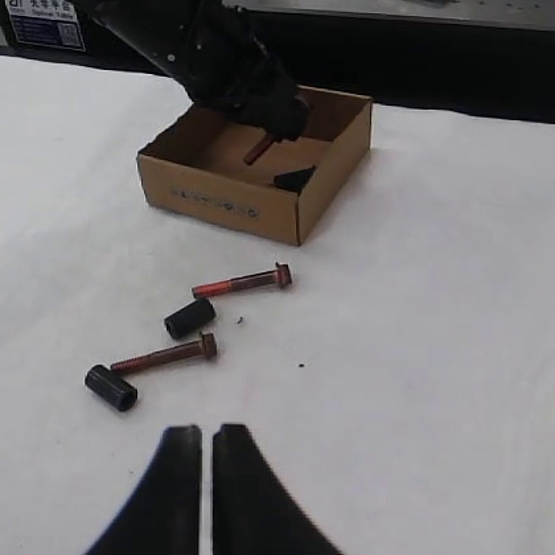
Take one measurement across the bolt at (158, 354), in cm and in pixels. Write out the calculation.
Actual size ≈ 6.9 cm
Endpoints: (117, 362), (216, 345)
Size in the image = √((216 - 117)² + (362 - 345)²) = 100 px
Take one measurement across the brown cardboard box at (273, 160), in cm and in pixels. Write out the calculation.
Actual size ≈ 16.8 cm
Endpoints: (155, 140), (349, 174)
Size in the image = √((349 - 155)² + (174 - 140)²) = 197 px
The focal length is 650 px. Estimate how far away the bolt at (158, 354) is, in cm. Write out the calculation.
Depth = focal length · actual size / size in the image = 650 · 6.9 / 100 = 44.9 cm
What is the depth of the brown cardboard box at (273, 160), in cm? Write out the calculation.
Depth = focal length · actual size / size in the image = 650 · 16.8 / 197 = 55.4 cm
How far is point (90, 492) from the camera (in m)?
0.39
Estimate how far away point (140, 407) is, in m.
0.42
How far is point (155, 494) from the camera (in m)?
0.09
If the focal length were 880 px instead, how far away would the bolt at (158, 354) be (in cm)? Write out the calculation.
Depth = focal length · actual size / size in the image = 880 · 6.9 / 100 = 60.7 cm
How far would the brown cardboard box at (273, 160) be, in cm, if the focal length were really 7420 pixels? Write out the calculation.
Depth = focal length · actual size / size in the image = 7420 · 16.8 / 197 = 632.8 cm
